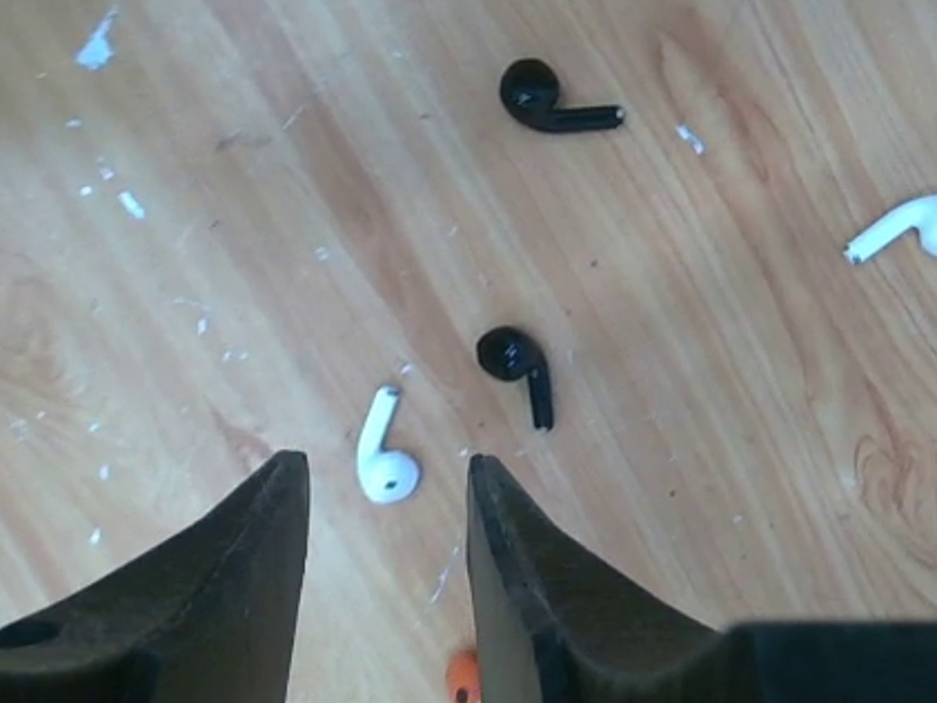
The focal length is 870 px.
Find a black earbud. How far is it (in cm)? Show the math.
Position in the image: (530, 90)
Endpoints: (503, 76), (597, 130)
Span in the image = sqrt((597 - 503)**2 + (130 - 76)**2) = 108 px
True span ~ 2.8 cm
Distance from the camera = focal length * true span / span in the image = 870 * 2.8 / 108 = 22.6 cm
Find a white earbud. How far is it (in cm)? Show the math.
Position in the image: (388, 474)
Endpoints: (371, 409), (396, 501)
Span in the image = sqrt((396 - 371)**2 + (501 - 409)**2) = 95 px
True span ~ 2.7 cm
Distance from the camera = focal length * true span / span in the image = 870 * 2.7 / 95 = 24.7 cm
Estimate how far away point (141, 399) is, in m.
0.251
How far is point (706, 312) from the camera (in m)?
0.238
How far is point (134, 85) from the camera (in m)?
0.232
